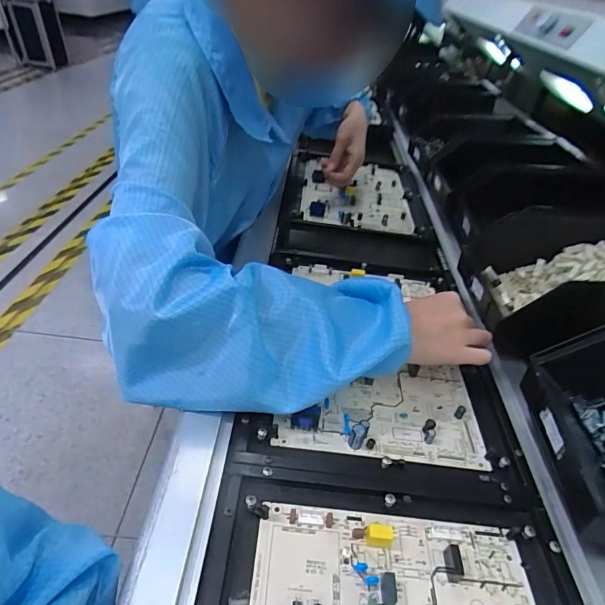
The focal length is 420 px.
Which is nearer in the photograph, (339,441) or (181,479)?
(181,479)

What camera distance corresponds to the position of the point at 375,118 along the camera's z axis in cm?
128.0

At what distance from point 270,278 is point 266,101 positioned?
0.308 m

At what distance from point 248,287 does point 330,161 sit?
45.4cm

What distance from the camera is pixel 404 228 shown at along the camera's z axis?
72.2 centimetres

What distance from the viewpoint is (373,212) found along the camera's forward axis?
75.0 cm

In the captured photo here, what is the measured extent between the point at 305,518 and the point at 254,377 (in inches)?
4.57

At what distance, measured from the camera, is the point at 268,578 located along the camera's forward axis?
295 millimetres

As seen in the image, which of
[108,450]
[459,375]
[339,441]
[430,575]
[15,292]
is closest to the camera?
[430,575]

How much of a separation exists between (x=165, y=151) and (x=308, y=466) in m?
0.313

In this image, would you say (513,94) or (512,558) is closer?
(512,558)

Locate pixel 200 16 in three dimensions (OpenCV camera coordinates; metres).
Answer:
(-0.101, -0.284, 0.420)

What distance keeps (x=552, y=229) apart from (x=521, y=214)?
0.149 ft

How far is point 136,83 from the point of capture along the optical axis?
1.383 feet

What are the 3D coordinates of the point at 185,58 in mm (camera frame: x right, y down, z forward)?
(-113, -234, 406)

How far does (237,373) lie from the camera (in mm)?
360

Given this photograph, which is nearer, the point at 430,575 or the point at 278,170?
the point at 430,575

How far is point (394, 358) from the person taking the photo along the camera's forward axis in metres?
0.366

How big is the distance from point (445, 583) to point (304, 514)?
11.1 centimetres

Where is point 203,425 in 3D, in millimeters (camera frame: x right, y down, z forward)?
(-88, 109, 375)

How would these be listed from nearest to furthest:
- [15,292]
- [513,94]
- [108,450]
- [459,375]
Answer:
1. [459,375]
2. [108,450]
3. [513,94]
4. [15,292]

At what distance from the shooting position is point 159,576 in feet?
0.920

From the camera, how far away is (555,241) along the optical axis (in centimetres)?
54.0
